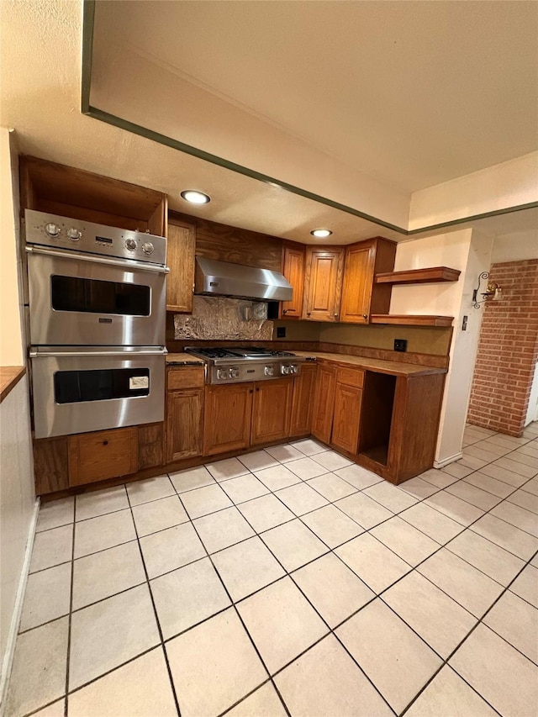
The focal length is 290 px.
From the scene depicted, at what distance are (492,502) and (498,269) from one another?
292cm

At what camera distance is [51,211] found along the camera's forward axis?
2.13 m

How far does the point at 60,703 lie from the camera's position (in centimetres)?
94

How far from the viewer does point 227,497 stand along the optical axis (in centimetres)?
208

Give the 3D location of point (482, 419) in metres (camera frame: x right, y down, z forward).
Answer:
(2.88, 0.82, 3.86)

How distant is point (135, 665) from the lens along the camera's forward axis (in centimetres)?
106

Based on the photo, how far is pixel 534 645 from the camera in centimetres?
121

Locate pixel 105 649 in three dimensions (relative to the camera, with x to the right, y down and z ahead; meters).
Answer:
(-0.63, 1.12, 1.10)

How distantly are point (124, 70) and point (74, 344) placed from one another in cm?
144

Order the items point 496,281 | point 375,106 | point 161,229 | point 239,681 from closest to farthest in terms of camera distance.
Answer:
point 239,681, point 375,106, point 161,229, point 496,281

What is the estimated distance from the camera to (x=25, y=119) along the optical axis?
1358 mm

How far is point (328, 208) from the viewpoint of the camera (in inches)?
85.0

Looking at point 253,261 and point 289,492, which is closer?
point 289,492

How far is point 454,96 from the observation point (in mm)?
1479

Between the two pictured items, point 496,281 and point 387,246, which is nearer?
point 387,246

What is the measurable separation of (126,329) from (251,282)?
1180 mm

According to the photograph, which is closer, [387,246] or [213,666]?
[213,666]

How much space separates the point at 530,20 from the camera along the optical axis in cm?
110

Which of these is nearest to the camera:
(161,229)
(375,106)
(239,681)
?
(239,681)

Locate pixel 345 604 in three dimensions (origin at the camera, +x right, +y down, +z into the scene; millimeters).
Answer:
(357, 1144, 1334)

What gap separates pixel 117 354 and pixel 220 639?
1614 millimetres

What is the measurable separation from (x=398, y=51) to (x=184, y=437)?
260 centimetres

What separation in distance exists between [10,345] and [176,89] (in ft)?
5.23
